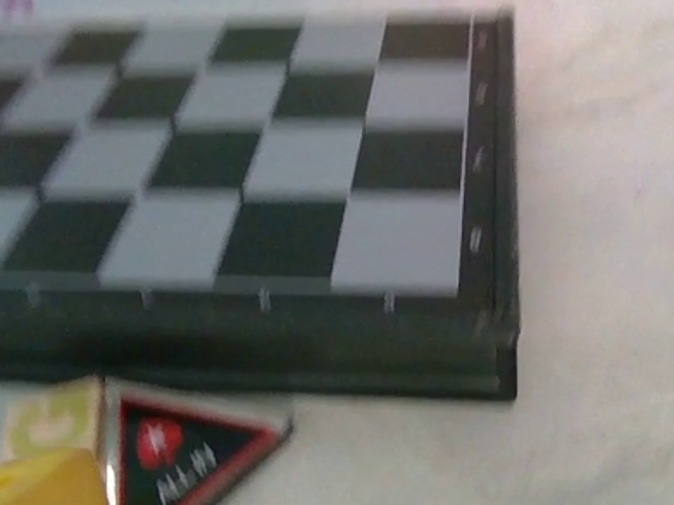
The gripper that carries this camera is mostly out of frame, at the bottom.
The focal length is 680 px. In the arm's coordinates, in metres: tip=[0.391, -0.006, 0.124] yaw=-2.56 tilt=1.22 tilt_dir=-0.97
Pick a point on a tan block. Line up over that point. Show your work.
Tan block: pixel (54, 417)
Spot straight below the gripper: below the picture
Error right in the picture ~ -0.130 m
Error up in the picture ~ 0.068 m
Picture right, in the arm's axes = (cos(yaw), sin(yaw)) = (cos(-2.56), sin(-2.56)) = (-0.836, -0.549)
Picture up, in the arm's axes = (-sin(yaw), cos(yaw)) = (0.549, -0.836)
Move = error right * picture right + error up * picture up = -0.130 * (-0.836, -0.549) + 0.068 * (0.549, -0.836) = (0.146, 0.015) m
Target = tip + move = (0.391, -0.006) + (0.146, 0.015) = (0.537, 0.009) m
Length of the move = sqrt(0.146**2 + 0.015**2) = 0.147 m
Lined up to begin with (within 0.02 m)? 0.147 >= 0.02, so no
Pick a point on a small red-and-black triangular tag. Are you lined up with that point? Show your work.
Small red-and-black triangular tag: pixel (181, 466)
Spot straight below the gripper: below the picture
Error right in the picture ~ -0.085 m
Error up in the picture ~ 0.054 m
Picture right, in the arm's axes = (cos(yaw), sin(yaw)) = (cos(-2.56), sin(-2.56)) = (-0.836, -0.549)
Picture up, in the arm's axes = (-sin(yaw), cos(yaw)) = (0.549, -0.836)
Move = error right * picture right + error up * picture up = -0.085 * (-0.836, -0.549) + 0.054 * (0.549, -0.836) = (0.101, 0.002) m
Target = tip + move = (0.391, -0.006) + (0.101, 0.002) = (0.492, -0.004) m
Length of the move = sqrt(0.101**2 + 0.002**2) = 0.101 m
Lined up (within 0.02 m)? 0.101 >= 0.02, so no
